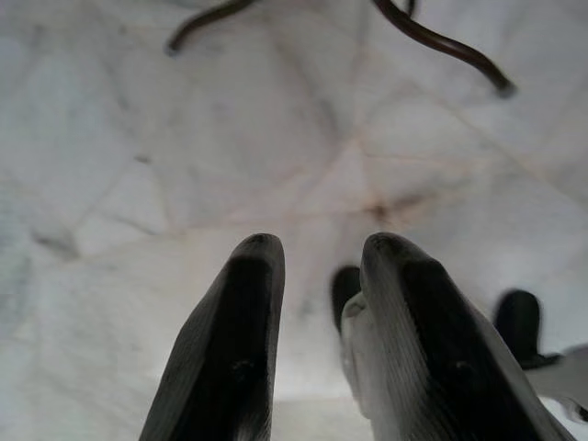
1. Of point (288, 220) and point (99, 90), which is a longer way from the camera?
Point (99, 90)
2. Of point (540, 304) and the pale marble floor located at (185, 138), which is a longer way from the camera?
The pale marble floor located at (185, 138)
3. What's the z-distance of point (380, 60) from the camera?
71.4 centimetres
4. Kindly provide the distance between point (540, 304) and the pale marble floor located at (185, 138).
71.7 centimetres
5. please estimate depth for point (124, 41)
80.1 centimetres
